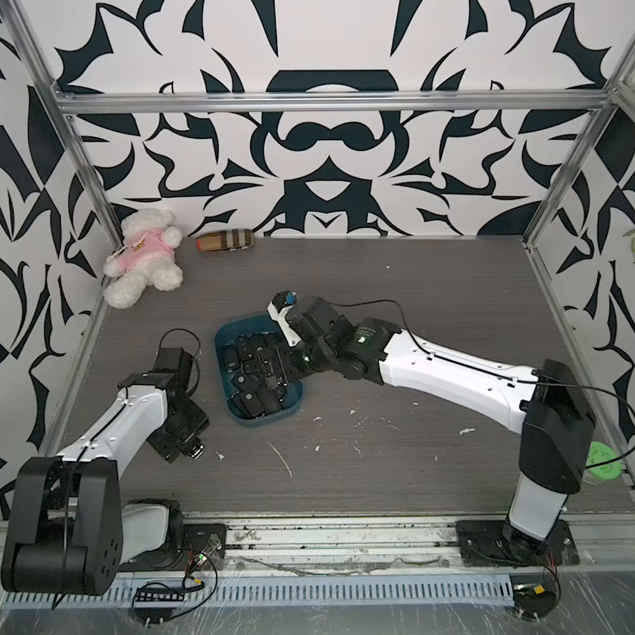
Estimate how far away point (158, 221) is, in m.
1.146
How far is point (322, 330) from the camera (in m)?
0.612
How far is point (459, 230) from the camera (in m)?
1.262
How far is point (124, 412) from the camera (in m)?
0.551
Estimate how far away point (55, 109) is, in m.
0.927
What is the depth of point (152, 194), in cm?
114.6
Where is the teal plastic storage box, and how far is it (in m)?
(229, 328), 0.967 m
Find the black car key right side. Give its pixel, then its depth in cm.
(285, 374), 69.9 cm
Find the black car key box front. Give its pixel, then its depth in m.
(244, 404), 0.891 m
